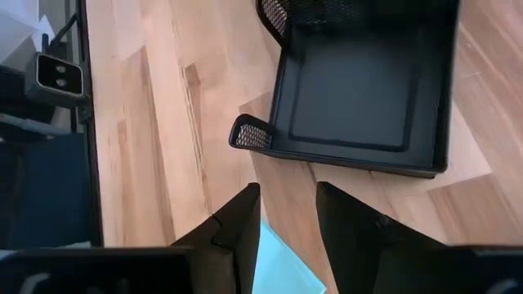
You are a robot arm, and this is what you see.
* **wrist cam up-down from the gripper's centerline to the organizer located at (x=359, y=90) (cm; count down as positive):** -3
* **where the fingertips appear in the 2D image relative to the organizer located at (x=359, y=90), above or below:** below
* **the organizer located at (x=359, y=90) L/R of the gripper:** right
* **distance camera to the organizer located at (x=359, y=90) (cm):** 17
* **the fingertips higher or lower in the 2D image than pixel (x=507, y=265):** higher
